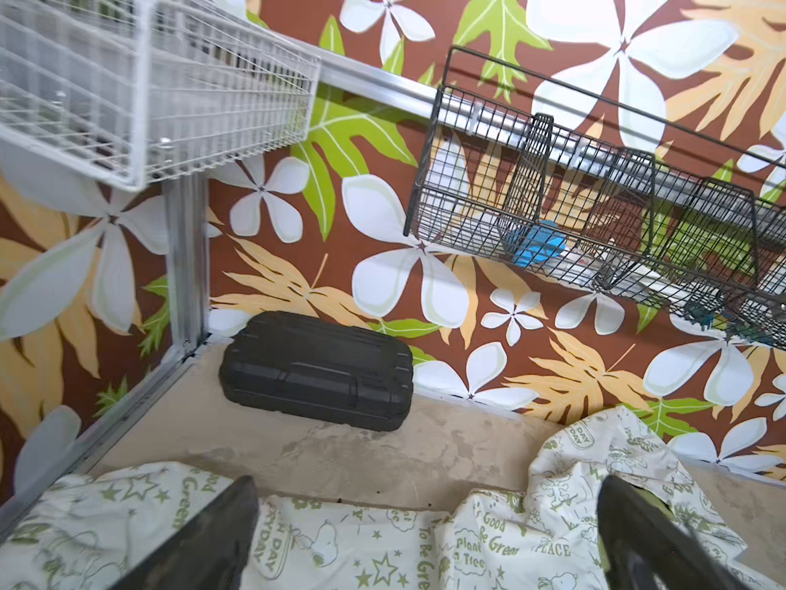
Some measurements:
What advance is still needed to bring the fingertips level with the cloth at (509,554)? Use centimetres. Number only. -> 16.2
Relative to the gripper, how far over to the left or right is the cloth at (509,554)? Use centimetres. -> right 9.3
